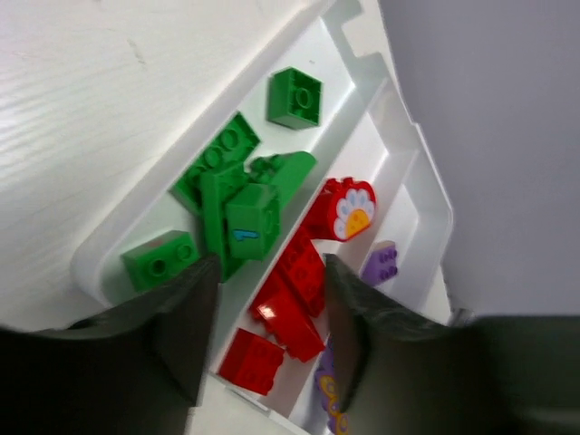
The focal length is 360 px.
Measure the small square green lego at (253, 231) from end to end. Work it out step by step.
Actual size: about 4.2 cm
Opposite edges: (253, 184), (253, 258)
Size in pixels = 258 - 184 = 74 px
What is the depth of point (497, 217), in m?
0.458
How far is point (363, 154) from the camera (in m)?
0.330
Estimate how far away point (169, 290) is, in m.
0.099
